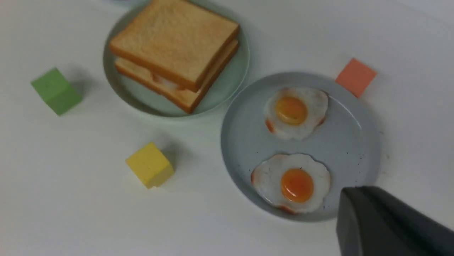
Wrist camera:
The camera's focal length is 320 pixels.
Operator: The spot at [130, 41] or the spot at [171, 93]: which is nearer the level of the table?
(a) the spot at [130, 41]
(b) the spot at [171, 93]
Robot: b
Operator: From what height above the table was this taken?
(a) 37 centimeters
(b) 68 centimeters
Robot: a
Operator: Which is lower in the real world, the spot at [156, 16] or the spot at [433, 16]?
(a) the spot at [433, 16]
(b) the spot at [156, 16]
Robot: a
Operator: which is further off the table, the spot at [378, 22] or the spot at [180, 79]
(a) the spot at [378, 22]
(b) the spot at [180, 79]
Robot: b
